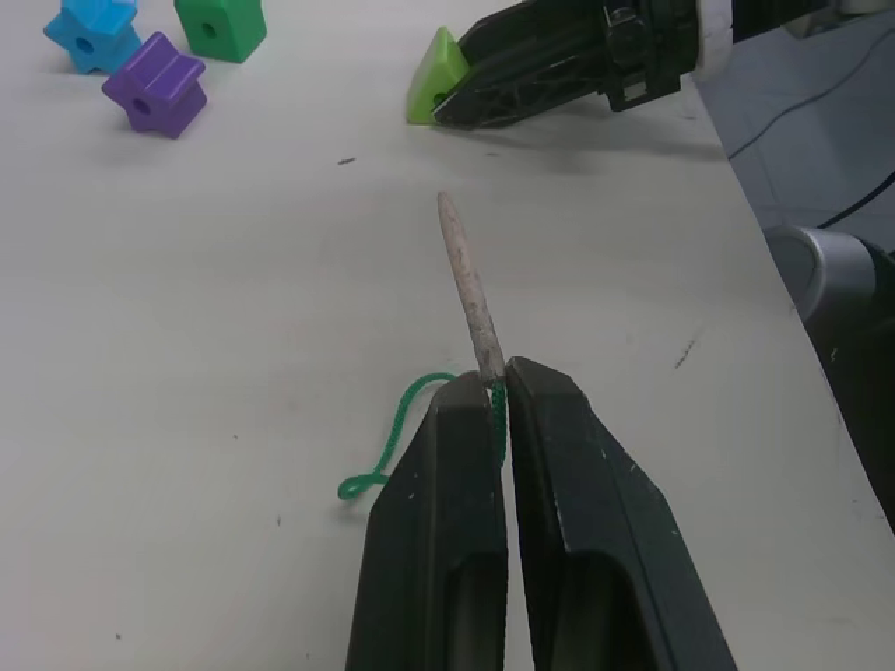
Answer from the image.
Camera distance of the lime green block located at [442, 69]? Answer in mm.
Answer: Around 225 millimetres.
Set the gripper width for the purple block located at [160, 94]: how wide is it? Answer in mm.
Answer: Approximately 38 millimetres.
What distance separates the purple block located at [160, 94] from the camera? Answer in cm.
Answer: 22.0 centimetres from the camera.
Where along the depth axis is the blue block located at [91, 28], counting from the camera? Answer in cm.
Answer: Somewhere near 24.4 centimetres.
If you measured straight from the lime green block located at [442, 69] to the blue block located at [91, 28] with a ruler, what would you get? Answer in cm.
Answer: It's about 16.0 centimetres.
